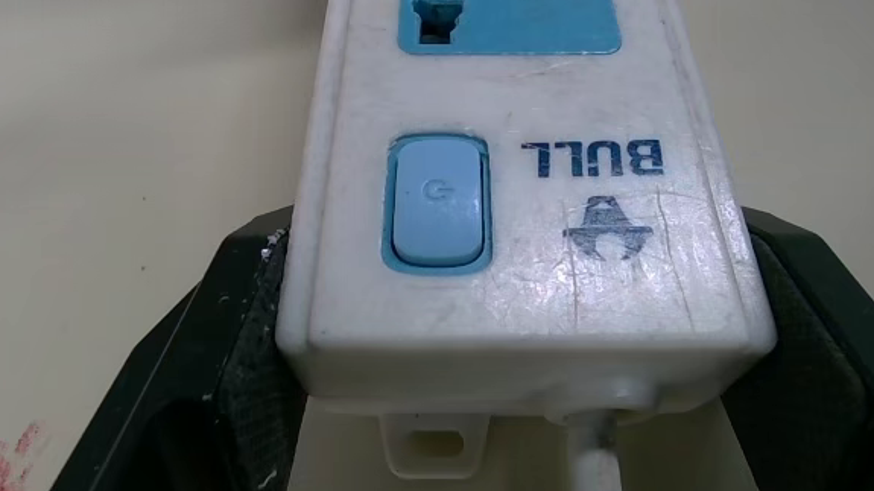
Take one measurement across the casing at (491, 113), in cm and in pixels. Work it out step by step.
Actual span ≈ 5.4 cm
Edges: (312, 113), (709, 113)
Apparent span = 709 - 312 = 397 px
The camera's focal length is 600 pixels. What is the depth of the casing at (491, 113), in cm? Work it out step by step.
Distance = focal length × actual span / apparent span = 600 × 5.4 / 397 = 8.2 cm
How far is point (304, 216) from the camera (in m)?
0.073
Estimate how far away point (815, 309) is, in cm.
6.3
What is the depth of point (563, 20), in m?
0.089
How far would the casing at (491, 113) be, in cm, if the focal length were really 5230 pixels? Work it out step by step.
Distance = focal length × actual span / apparent span = 5230 × 5.4 / 397 = 71.1 cm
